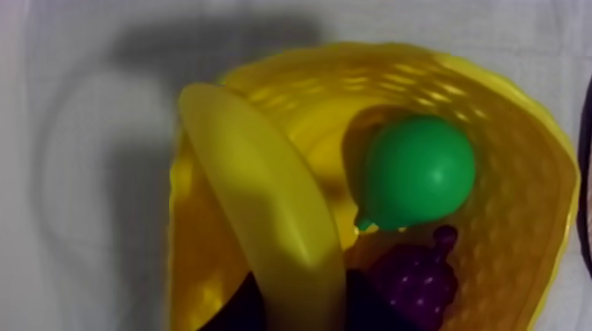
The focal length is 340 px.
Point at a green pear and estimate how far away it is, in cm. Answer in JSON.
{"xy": [415, 172], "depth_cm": 18.3}
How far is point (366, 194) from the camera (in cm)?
21.2
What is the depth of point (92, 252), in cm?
29.3
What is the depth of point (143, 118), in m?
0.258
